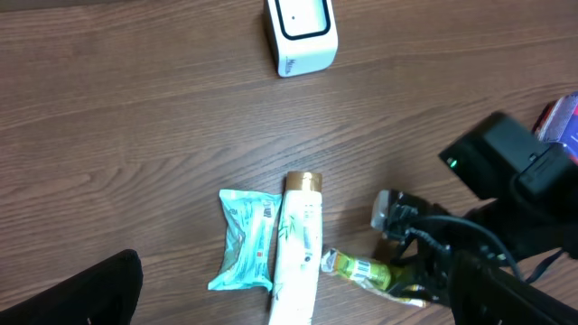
point [88, 150] to point [121, 312] depth separation (inches) ... 12
line length point [480, 279] to point [554, 59] (inches) ... 27
point [235, 47] distance from lens (inches) ... 18
estimated depth of point [282, 189] (inches) ... 17
depth of point [480, 279] (inches) ... 3
depth reading for point [554, 59] (inches) ... 21
point [427, 294] camera range (inches) ... 13
